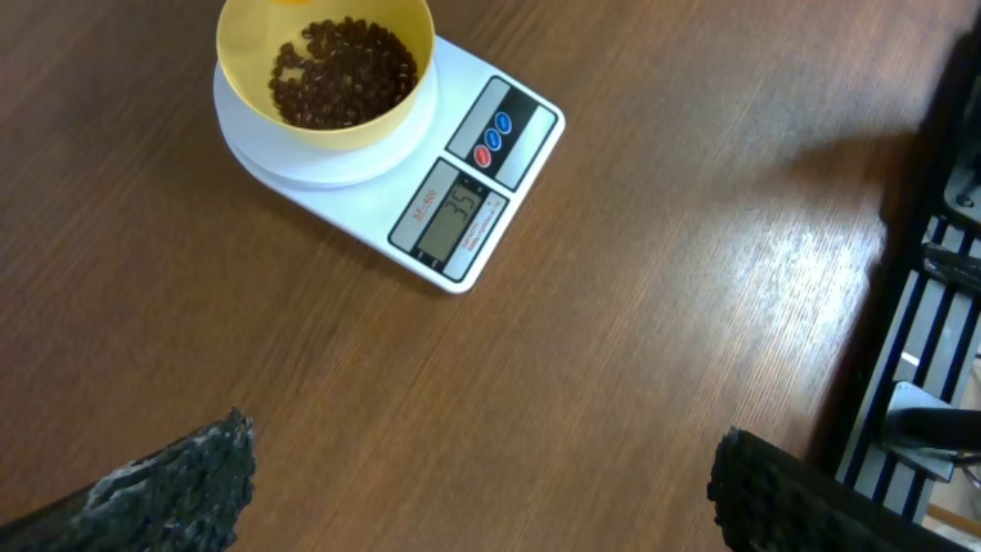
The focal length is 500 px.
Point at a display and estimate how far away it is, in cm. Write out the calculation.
Pixel: (462, 204)
Opposite edges: (430, 255), (469, 191)
Apparent span = √((469 − 430)² + (255 − 191)²) = 75 px
Actual span ≈ 5.1 cm
Depth = focal length × actual span ÷ apparent span = 500 × 5.1 ÷ 75 = 34.0 cm
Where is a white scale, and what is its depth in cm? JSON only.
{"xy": [445, 177], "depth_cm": 33.1}
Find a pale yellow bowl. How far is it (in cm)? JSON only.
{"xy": [261, 23], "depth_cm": 29.8}
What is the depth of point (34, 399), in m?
0.30
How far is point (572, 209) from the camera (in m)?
0.36
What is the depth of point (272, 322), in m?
0.32
